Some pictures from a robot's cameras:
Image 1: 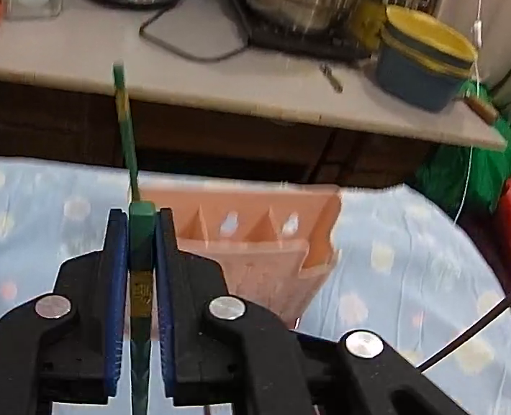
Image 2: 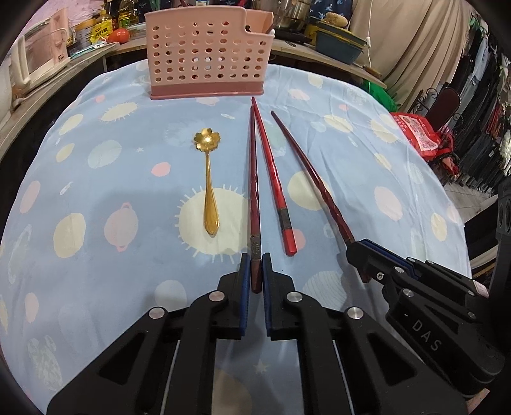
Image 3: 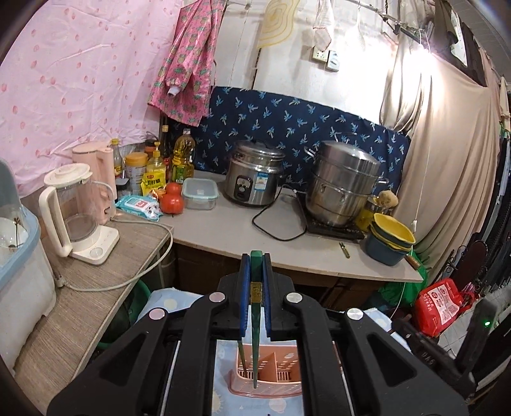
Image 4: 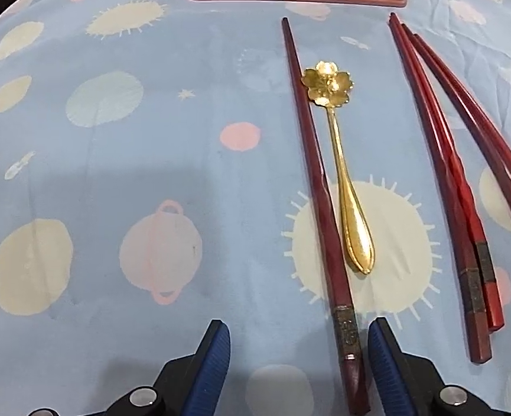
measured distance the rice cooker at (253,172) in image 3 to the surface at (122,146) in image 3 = 62 centimeters
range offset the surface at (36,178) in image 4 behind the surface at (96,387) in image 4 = 5 centimeters
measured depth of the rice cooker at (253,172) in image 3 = 78 centimeters
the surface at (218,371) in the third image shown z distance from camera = 29 centimeters
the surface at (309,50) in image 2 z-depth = 58 centimeters
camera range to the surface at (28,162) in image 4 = 17 centimeters
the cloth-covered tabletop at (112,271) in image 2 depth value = 11 centimeters
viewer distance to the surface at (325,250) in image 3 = 70 centimeters
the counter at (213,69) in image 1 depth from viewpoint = 75 centimeters
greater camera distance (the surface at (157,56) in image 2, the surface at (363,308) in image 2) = the surface at (157,56) in image 2
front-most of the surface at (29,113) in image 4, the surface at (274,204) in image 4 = the surface at (274,204) in image 4
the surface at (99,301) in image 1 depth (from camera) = 8 centimeters
